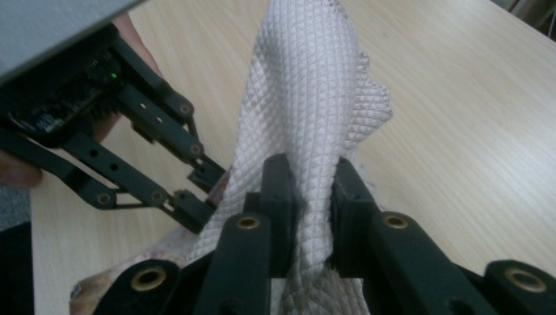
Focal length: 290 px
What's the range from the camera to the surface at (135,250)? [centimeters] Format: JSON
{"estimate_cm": 20.0}
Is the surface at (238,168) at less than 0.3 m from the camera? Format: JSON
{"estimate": true}
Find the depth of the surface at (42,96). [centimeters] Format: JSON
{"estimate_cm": 11.4}
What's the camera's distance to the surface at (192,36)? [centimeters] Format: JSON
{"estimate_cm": 32.7}
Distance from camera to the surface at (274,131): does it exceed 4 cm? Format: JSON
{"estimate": true}
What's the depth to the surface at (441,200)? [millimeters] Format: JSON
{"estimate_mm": 236}
